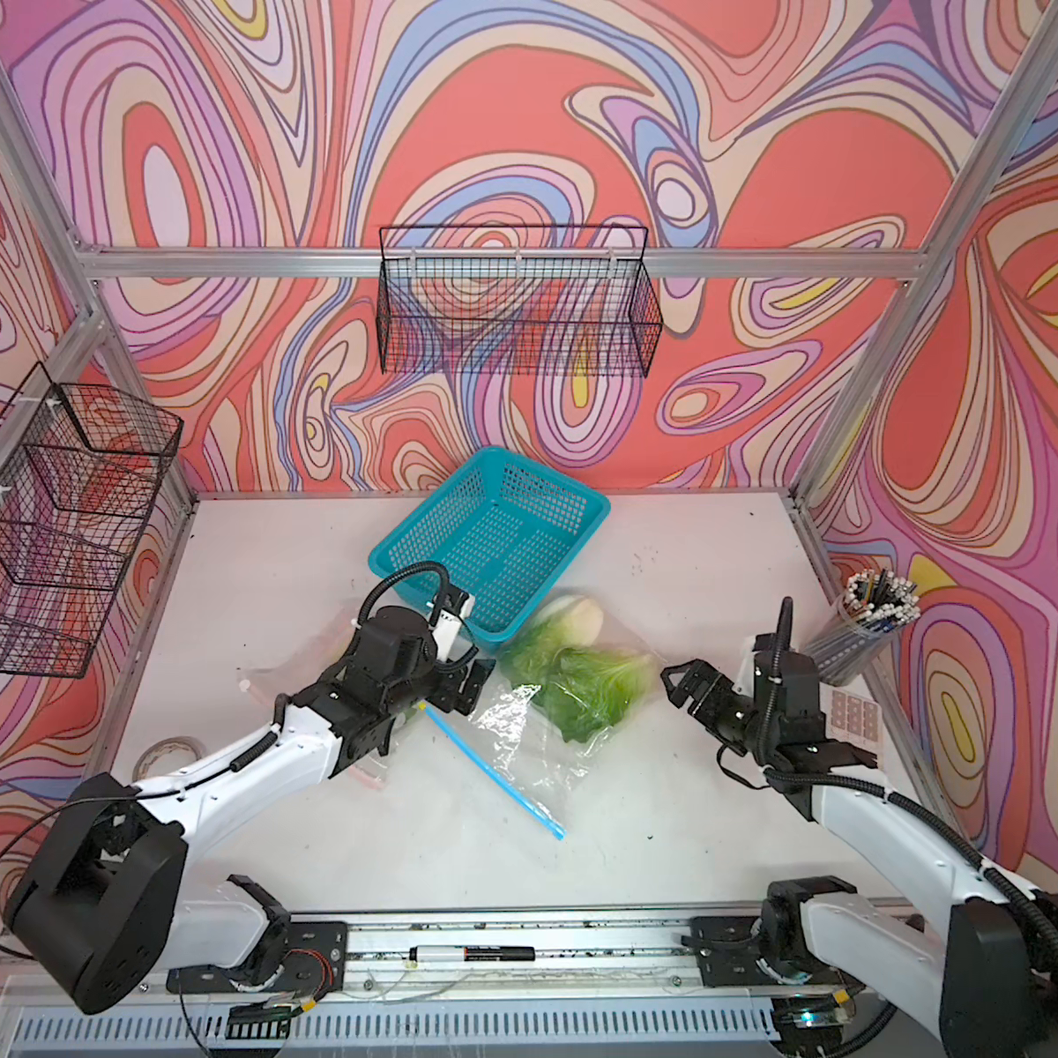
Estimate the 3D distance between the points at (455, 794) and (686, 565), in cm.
55.9
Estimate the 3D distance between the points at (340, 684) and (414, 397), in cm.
59.7
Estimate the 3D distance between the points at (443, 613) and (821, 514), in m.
0.861
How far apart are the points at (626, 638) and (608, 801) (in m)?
0.230
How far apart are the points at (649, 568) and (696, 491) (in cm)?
24.8
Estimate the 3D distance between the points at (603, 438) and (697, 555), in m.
0.268
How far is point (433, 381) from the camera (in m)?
1.085
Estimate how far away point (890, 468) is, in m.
1.027
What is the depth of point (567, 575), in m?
1.056
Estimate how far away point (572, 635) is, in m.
0.938
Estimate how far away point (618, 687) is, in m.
0.867
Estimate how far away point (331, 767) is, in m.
0.591
